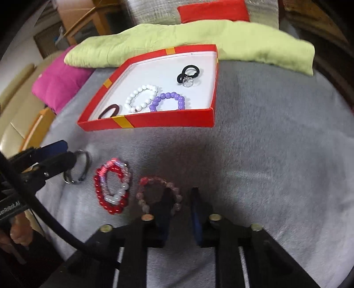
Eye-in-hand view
### Estimate the camera's range to the spot at pixel (x=160, y=159). I need it in millimetres.
The spot at pixel (x=160, y=159) sits about 155 mm away.

### For this photo, is the lime-green blanket @ (x=188, y=42) or the red box @ (x=168, y=121) closer to the camera?
The red box, I think.

### Find the depth of the spot at pixel (x=203, y=68). I need it in millimetres.
The depth is 234 mm.

### Which is nearer to us in this shot, the spot at pixel (x=210, y=270) or the spot at pixel (x=115, y=157)?
The closer one is the spot at pixel (x=210, y=270).

### Is the camera more than 380 mm away from the spot at pixel (x=262, y=110)? Reply YES or NO.
NO

### What's the depth of the spot at pixel (x=258, y=73) in this frame, in millimetres?
It's about 216 mm away.

### From this vantage point, how far off is the spot at pixel (x=87, y=152), in millimetres?
Maybe 194 mm.

